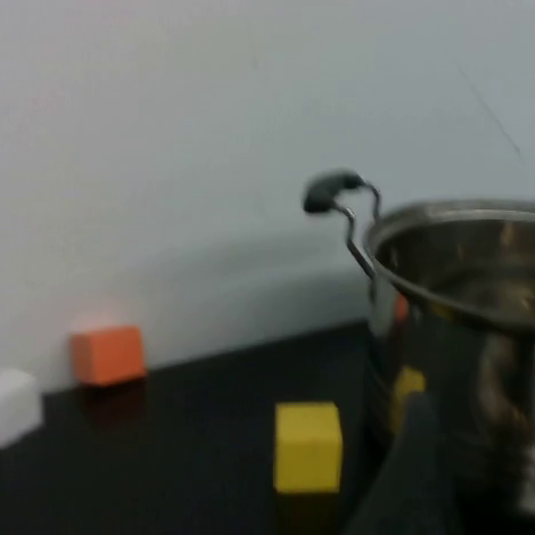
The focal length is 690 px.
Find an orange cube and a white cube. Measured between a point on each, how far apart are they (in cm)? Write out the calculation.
Orange cube: at (109, 353), depth ≈ 49.8 cm
White cube: at (16, 393), depth ≈ 43.8 cm
Gap in the image plane ≈ 4.2 cm
Depth gap = 49.8 − 43.8 = 6.0 cm
Straight-line distance = √(gap in the image plane² + depth gap²) = √(4.2² + 6.0²) = 7.3 cm
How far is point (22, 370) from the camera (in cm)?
48.6
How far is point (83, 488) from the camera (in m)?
0.406
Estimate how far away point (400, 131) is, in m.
0.583
